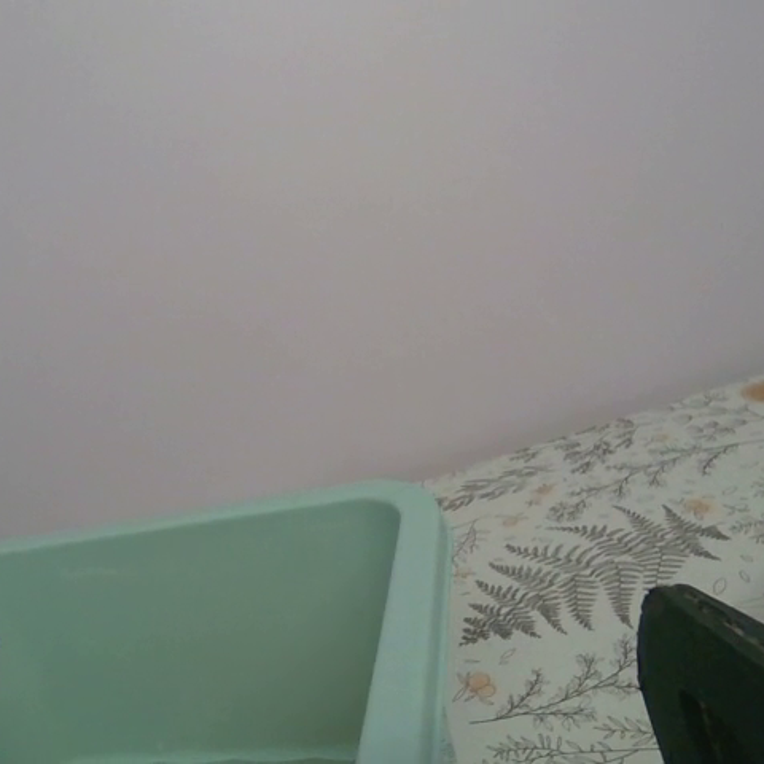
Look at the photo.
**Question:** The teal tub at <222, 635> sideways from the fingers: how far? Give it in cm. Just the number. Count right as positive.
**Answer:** -3.3

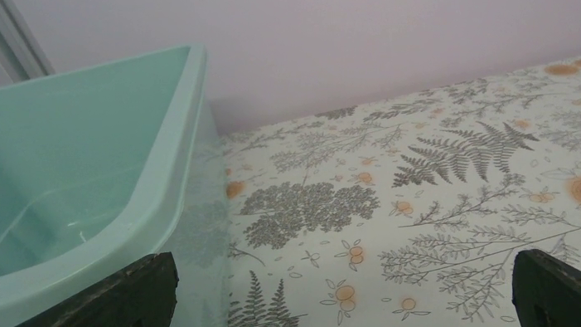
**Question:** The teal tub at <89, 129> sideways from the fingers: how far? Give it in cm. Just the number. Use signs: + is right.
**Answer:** -23.1

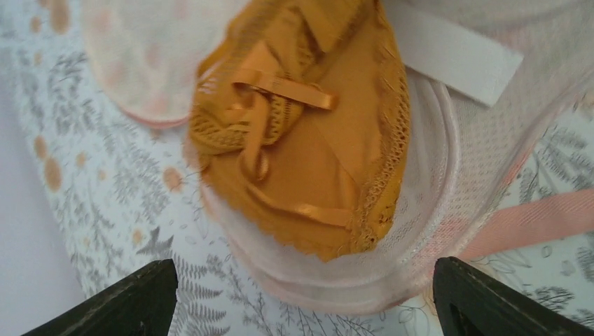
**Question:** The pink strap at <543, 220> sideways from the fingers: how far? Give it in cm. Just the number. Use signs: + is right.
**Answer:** 11.4

